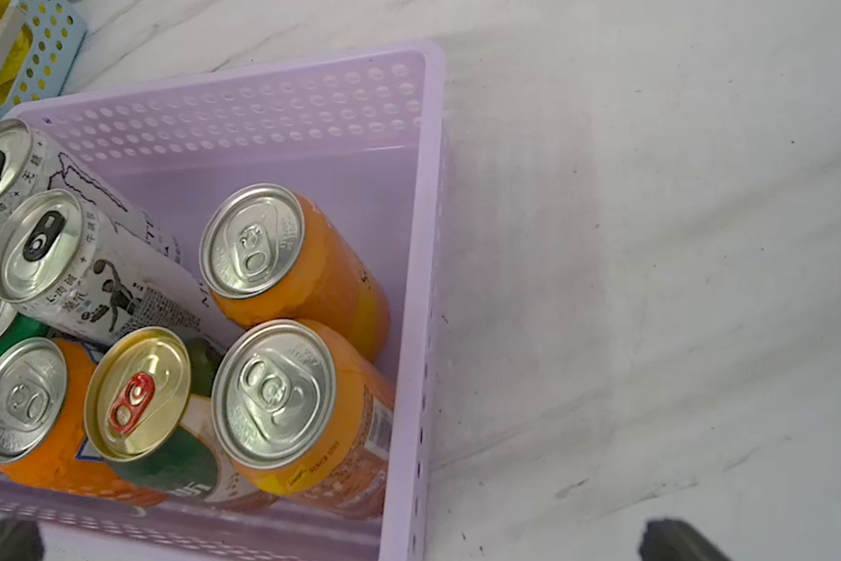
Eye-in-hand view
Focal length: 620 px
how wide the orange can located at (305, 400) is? The orange can located at (305, 400): about 7.4 centimetres.
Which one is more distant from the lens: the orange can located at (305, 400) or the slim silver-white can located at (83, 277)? The slim silver-white can is deeper.
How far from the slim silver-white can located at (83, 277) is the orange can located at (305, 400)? Somewhere around 11.8 centimetres.
